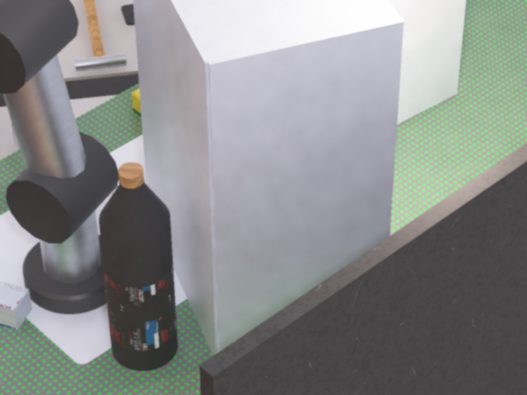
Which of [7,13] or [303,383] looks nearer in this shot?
[303,383]

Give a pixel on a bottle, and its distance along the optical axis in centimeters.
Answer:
(138, 273), 203.1 centimeters

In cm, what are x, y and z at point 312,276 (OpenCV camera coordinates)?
(6.3, 10.1, 211.2)

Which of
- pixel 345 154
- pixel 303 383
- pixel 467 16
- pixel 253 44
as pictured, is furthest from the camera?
pixel 467 16

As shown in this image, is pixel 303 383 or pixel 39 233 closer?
pixel 303 383

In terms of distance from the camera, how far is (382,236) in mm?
2108

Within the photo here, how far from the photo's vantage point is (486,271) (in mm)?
1885

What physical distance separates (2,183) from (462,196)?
0.882 m

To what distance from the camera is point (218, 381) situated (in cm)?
159.8

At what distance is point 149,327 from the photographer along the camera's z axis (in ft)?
6.883

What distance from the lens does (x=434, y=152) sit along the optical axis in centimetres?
246.9

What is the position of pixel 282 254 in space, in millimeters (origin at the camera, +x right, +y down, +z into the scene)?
(24, 72, 2066)

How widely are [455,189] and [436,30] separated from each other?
239 mm

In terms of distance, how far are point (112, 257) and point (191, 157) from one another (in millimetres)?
157

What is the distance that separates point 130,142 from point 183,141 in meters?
0.466

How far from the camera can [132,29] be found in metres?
3.686

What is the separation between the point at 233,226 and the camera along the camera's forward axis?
6.571 feet

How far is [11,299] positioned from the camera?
2193 millimetres
